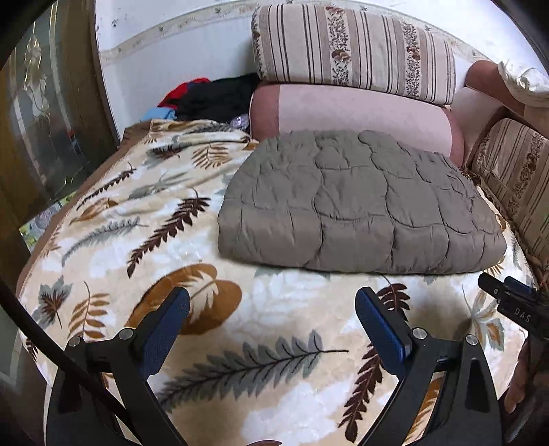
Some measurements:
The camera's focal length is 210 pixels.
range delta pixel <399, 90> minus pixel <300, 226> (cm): 27
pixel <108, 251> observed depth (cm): 32
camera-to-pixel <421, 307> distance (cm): 24
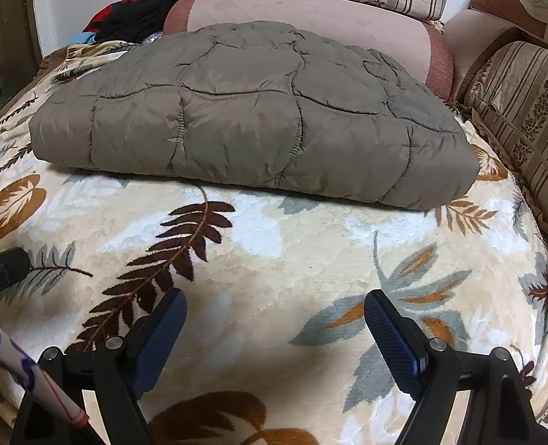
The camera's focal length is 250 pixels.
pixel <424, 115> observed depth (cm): 21
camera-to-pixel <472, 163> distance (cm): 19
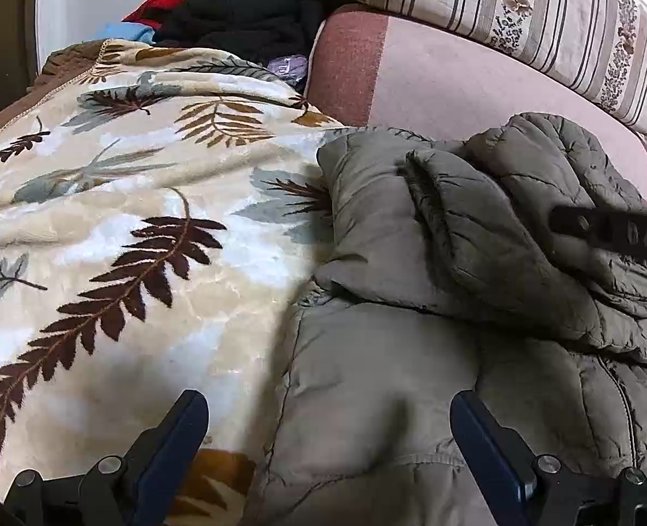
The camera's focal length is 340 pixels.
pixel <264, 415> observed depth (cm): 16
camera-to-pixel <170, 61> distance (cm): 45
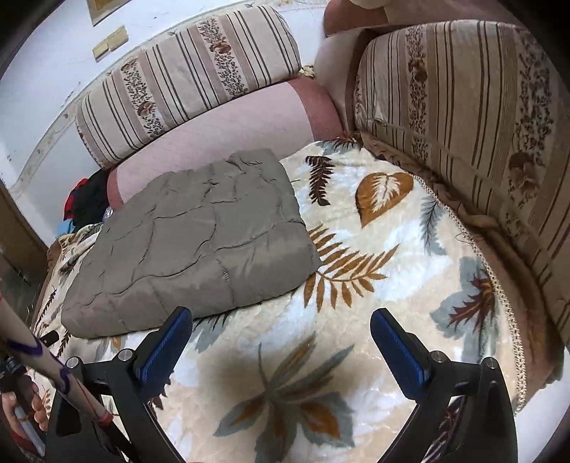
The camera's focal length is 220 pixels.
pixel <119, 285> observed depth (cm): 24
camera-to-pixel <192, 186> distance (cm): 35
